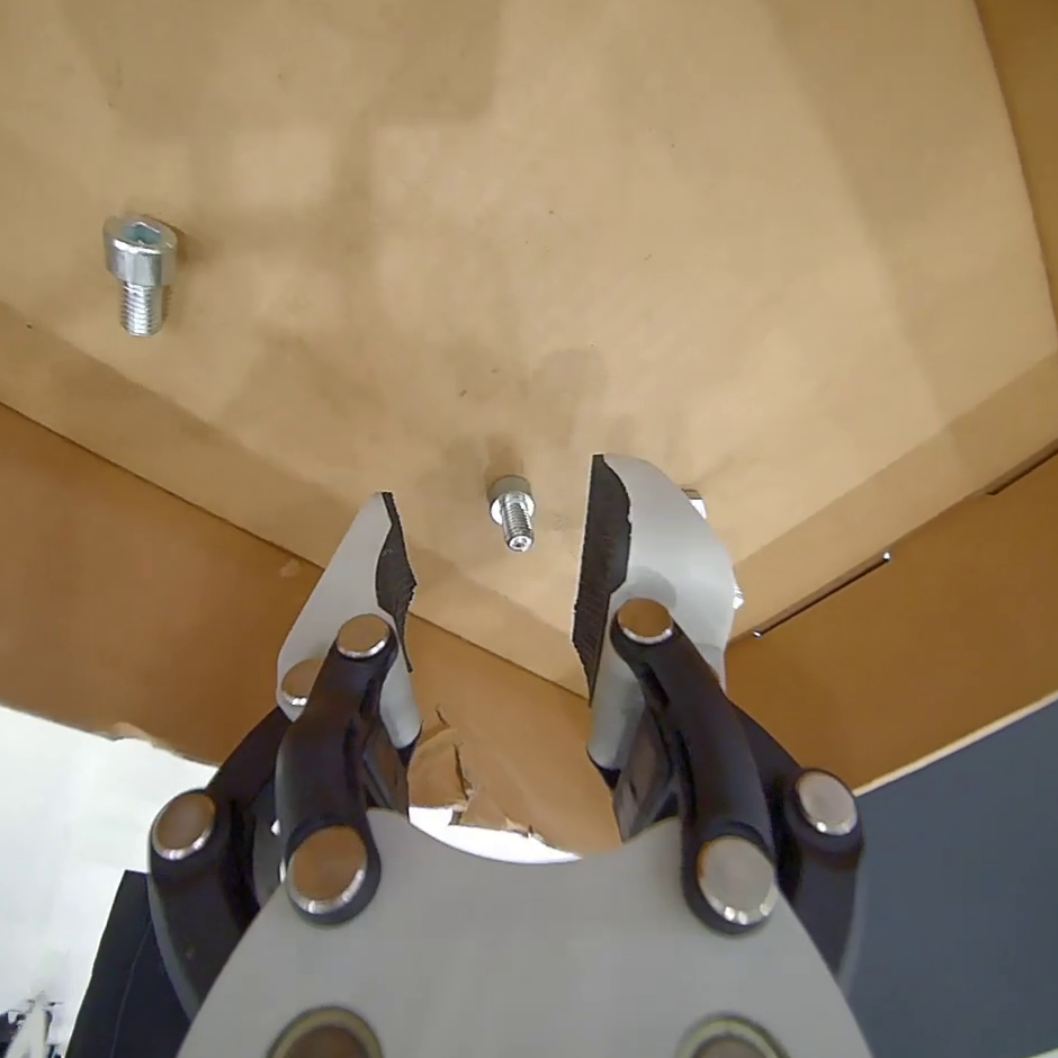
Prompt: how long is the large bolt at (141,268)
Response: ~23 millimeters

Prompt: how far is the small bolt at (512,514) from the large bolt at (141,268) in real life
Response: ~93 millimeters

